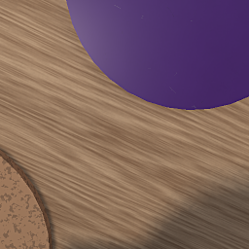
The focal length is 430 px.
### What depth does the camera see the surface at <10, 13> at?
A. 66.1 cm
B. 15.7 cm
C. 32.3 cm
B. 15.7 cm

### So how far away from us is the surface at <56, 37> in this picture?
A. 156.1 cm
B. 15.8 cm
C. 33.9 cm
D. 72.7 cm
B. 15.8 cm

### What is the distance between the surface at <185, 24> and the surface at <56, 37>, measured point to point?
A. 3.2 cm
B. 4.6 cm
B. 4.6 cm

